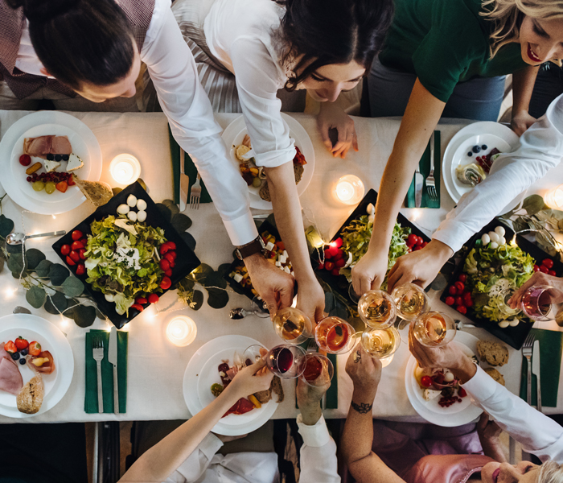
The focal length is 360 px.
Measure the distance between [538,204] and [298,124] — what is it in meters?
1.00

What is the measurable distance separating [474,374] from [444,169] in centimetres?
78

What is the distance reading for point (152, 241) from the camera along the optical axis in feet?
4.25

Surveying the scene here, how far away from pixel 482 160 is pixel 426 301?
0.64 meters

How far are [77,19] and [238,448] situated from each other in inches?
63.7

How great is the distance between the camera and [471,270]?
1.36 metres

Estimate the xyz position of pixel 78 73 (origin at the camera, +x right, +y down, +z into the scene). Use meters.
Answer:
(-0.50, -0.41, 0.89)

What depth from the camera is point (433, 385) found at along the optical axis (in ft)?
4.46

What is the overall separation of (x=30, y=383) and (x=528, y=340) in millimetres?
1859

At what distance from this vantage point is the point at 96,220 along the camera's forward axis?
1.29 meters

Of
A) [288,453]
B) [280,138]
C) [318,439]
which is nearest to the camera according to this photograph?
[280,138]

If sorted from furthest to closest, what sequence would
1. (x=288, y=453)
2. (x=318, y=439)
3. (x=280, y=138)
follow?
(x=288, y=453) > (x=318, y=439) > (x=280, y=138)

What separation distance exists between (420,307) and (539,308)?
1.40 ft

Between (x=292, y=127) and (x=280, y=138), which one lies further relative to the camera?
(x=292, y=127)

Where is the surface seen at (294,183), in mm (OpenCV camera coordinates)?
(45, -194, 1226)

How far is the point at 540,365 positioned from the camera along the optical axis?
142 centimetres

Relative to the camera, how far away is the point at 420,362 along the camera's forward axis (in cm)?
132

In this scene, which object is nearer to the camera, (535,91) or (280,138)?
(280,138)

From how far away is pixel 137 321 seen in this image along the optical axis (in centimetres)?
137

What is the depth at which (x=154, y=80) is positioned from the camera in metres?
1.20

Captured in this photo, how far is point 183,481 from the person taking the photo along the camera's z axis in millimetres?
1450

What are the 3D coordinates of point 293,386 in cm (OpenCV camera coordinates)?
(5, 55, 137)

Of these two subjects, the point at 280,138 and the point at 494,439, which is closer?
the point at 280,138
